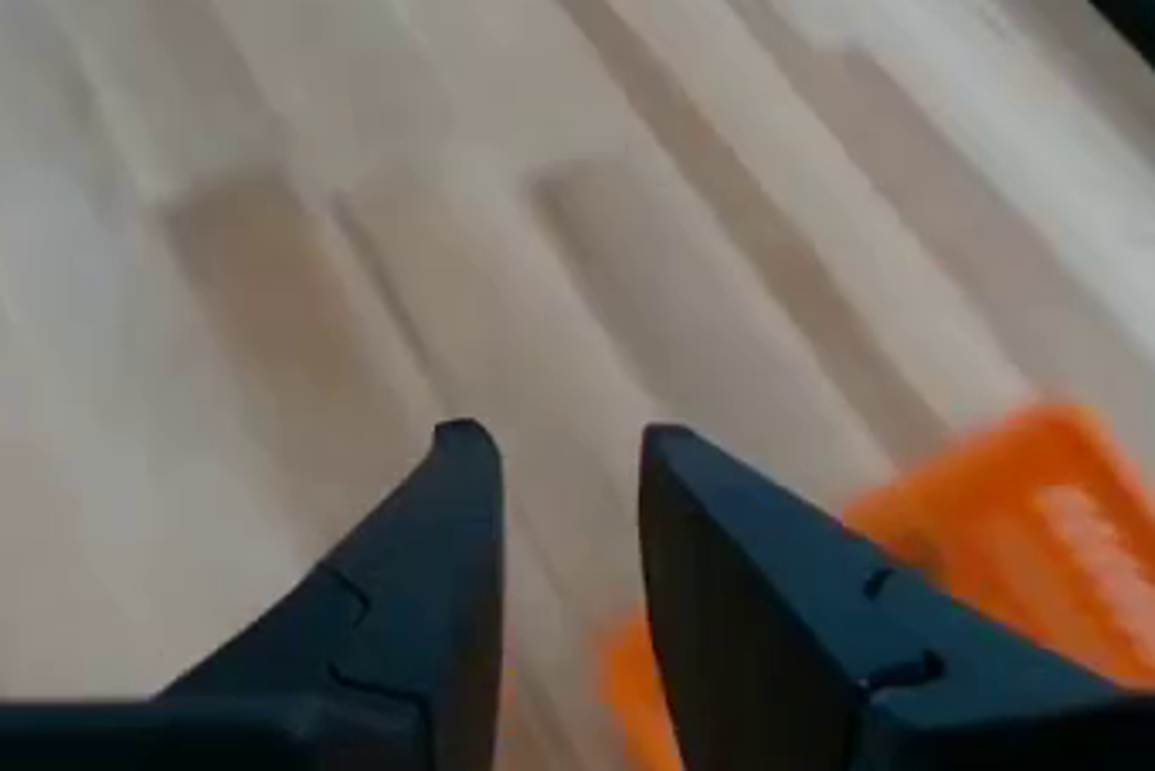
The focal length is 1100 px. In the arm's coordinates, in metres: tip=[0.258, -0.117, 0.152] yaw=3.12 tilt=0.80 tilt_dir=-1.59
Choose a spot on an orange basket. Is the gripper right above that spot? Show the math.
Orange basket: pixel (1007, 589)
Spot straight below the gripper: (530, 653)
Error right in the picture ≈ 0.110 m
Error up in the picture ≈ 0.013 m
Picture right, in the arm's axes = (cos(yaw), sin(yaw)) = (cos(3.12), sin(3.12)) = (-1.000, 0.022)
Picture up, in the arm's axes = (-sin(yaw), cos(yaw)) = (-0.022, -1.000)
Move = error right × picture right + error up × picture up = 0.110 × (-1.000, 0.022) + 0.013 × (-0.022, -1.000) = (-0.110, -0.011) m
New position = tip + move = (0.258, -0.117) + (-0.110, -0.011) = (0.148, -0.128) m
Distance to move = √((-0.110)² + (-0.011)²) = 0.111 m
Lined up (within 0.02 m)? 0.111 ≥ 0.02, so no
